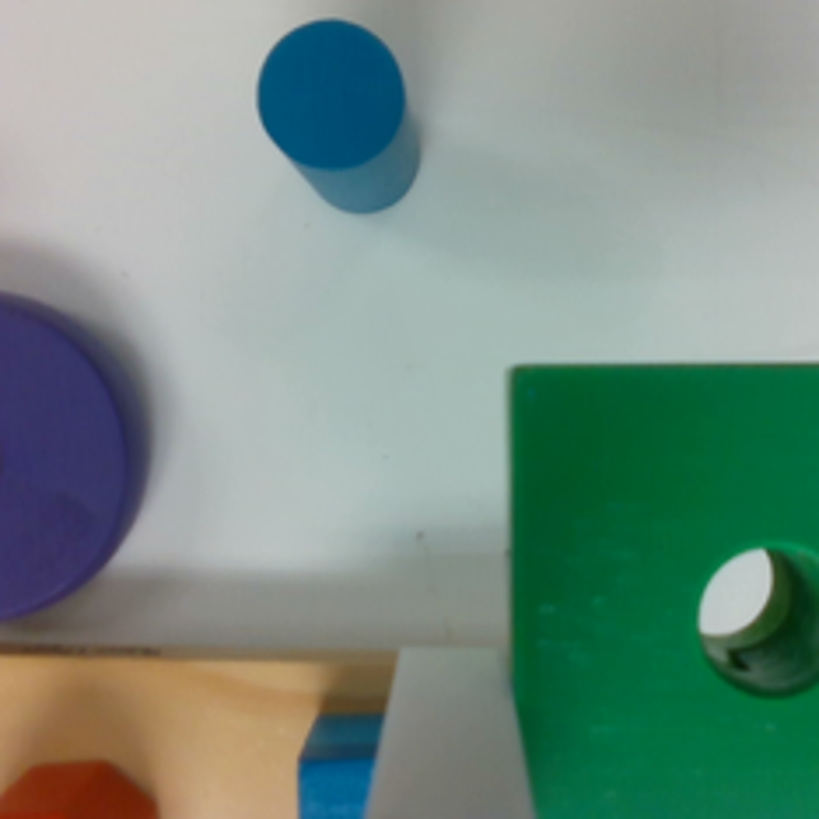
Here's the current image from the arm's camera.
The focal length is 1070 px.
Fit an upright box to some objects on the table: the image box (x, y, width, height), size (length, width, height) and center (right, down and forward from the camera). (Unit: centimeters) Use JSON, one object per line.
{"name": "blue cylinder", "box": [259, 21, 161, 193], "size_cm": [3.0, 2.8, 6.0], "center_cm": [-1.3, -6.1, 24.0]}

